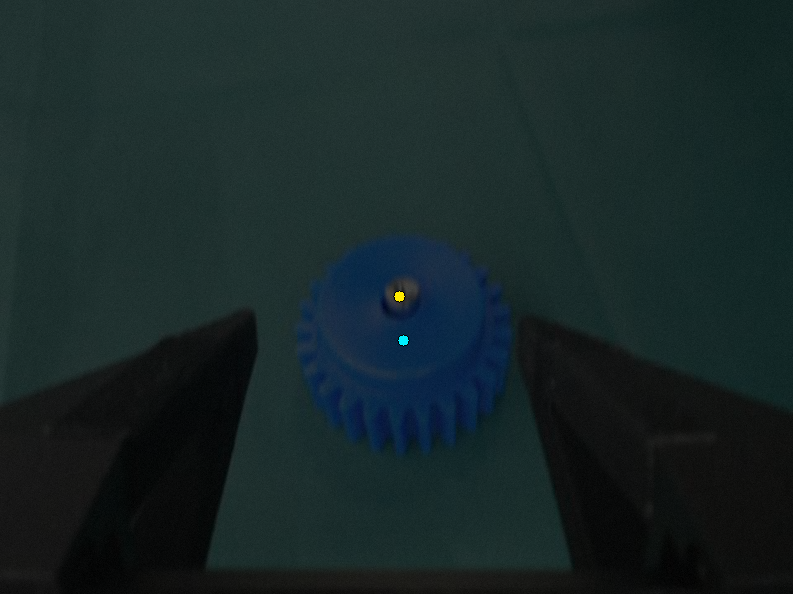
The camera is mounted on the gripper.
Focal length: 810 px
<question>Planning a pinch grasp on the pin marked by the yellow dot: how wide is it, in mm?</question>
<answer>Maybe 13 mm.</answer>
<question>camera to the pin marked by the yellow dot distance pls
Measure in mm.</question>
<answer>Roughly 277 mm from the viewpoint.</answer>
